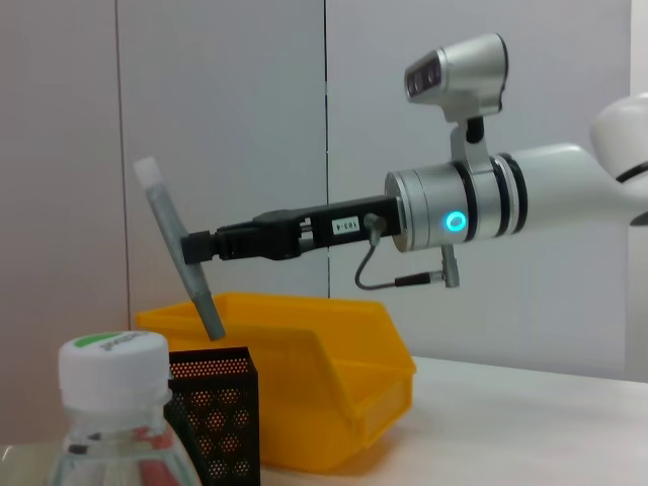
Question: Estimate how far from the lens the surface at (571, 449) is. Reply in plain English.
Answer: The depth at the surface at (571, 449) is 549 mm.

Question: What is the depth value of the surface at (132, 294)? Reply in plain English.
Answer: In camera coordinates, the surface at (132, 294) has a depth of 578 mm.

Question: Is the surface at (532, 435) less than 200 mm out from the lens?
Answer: no

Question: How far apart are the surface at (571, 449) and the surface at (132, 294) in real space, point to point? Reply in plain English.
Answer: From the surface at (571, 449) to the surface at (132, 294) it is 420 mm.

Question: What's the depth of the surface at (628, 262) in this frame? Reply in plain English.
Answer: The camera is separated from the surface at (628, 262) by 759 mm.

